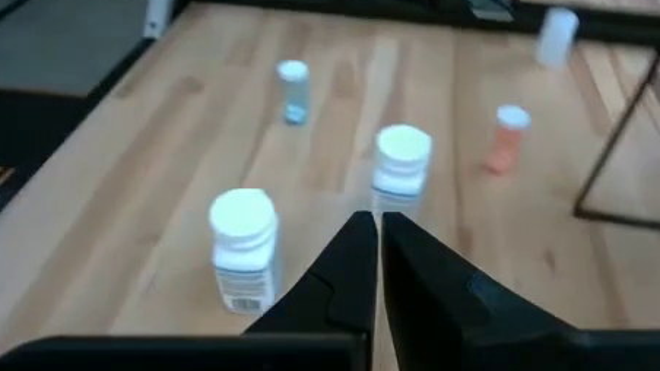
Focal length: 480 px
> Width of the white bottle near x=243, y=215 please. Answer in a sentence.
It measures about 4 cm.
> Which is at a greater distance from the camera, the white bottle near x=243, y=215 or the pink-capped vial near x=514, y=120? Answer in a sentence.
That's the pink-capped vial.
